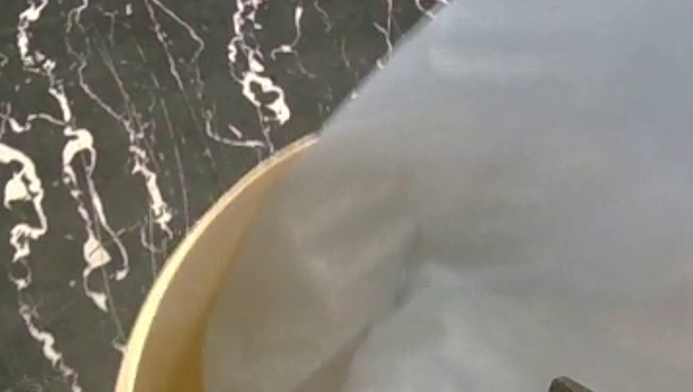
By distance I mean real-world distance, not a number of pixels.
distance from pixel 33,295 to pixel 249,237 is roughly 259 mm
The distance between the lens and pixel 33,295 is 472 mm.
The z-distance from the camera to pixel 45,365 is 455 mm.
Looking through the camera, pixel 294,212 is about 255 mm away.
The actual distance between pixel 45,365 and pixel 183,317 is close to 239 mm.
By my estimate, pixel 183,317 is 256 mm from the camera.
Measured point to point, pixel 226,241 and pixel 294,212 are 24 mm apart.
